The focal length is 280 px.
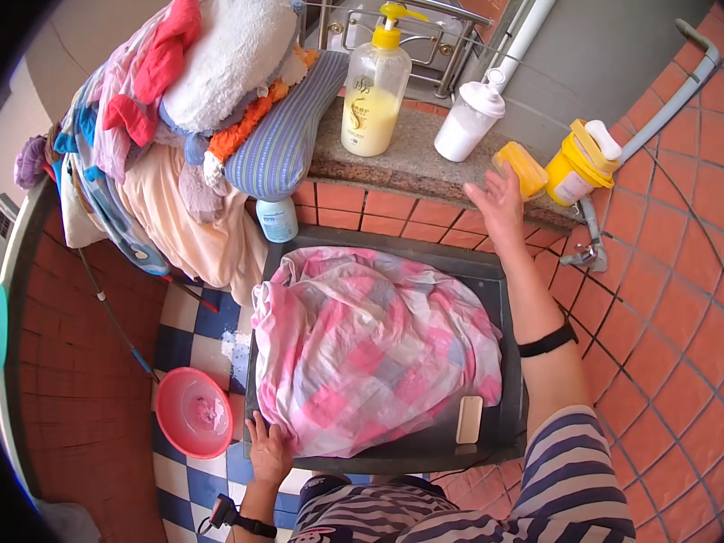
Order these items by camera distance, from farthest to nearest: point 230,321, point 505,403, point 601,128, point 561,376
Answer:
point 230,321
point 505,403
point 601,128
point 561,376

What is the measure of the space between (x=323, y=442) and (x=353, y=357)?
0.199 m

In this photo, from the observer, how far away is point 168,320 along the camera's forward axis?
116.7 centimetres

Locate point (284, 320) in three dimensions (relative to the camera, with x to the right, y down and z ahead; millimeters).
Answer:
(-150, 93, 517)

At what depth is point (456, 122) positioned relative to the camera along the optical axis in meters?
0.388

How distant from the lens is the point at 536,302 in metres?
0.301

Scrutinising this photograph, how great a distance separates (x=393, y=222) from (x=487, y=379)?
0.485m

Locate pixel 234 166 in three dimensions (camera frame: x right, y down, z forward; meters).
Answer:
(-0.185, -0.148, 0.347)

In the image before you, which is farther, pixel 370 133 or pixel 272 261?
pixel 272 261

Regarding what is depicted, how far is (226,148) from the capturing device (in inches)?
12.85

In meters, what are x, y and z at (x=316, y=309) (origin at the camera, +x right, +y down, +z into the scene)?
(-0.101, 0.082, 0.599)

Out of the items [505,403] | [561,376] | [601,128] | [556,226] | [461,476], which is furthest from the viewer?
[461,476]

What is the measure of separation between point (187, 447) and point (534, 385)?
135.0 cm

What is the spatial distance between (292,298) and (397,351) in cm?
28.1

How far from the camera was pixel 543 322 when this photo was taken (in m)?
0.292

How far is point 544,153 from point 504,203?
37.0cm

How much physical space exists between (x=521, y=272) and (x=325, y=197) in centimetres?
41.4

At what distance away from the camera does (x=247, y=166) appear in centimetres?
34.8

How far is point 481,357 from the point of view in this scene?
65.4cm

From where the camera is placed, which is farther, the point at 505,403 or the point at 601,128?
the point at 505,403

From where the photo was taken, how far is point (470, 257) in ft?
2.318

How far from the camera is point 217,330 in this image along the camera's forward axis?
4.086 feet

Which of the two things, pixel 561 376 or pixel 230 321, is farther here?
pixel 230 321
